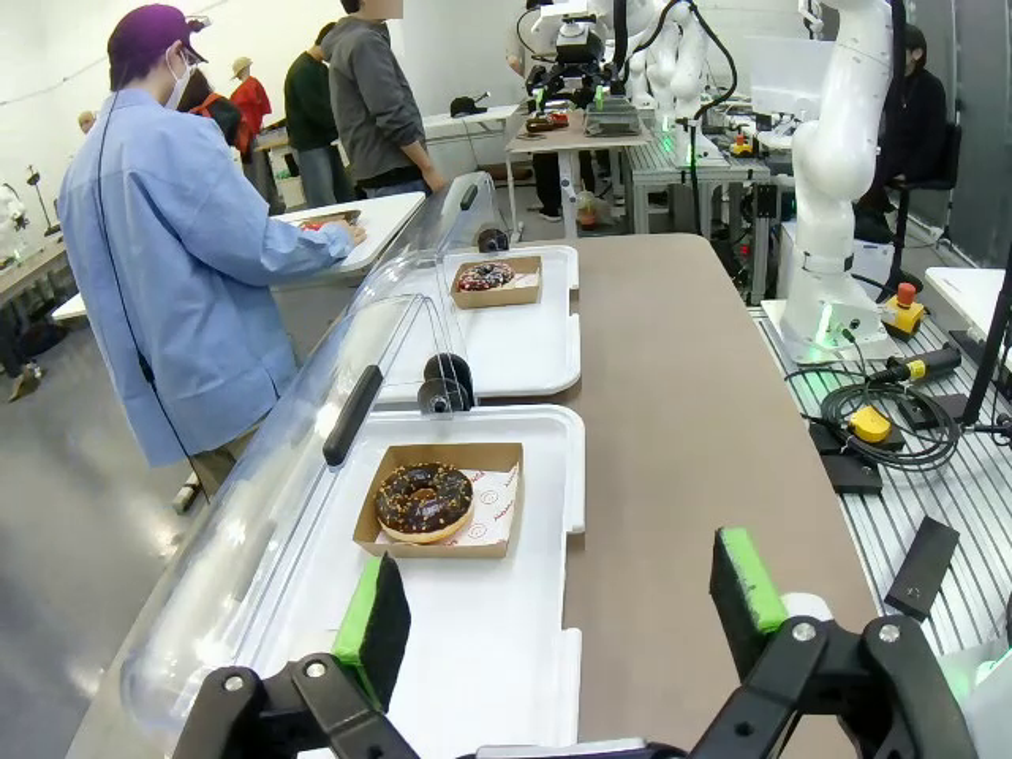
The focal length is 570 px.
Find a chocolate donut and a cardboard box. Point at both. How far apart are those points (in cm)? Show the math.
Chocolate donut: at (422, 502), depth ≈ 51.9 cm
Cardboard box: at (490, 457), depth ≈ 57.1 cm
Difference in the image plane ≈ 7.1 cm
Depth difference = 57.1 - 51.9 = 5.2 cm
Distance = √(difference in the image plane² + depth difference²) = √(7.1² + 5.2²) = 8.8 cm
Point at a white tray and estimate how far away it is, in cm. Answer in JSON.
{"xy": [490, 672], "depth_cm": 39.1}
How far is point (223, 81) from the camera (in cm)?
427.3
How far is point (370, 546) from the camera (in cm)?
47.7
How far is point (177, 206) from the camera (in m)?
0.706
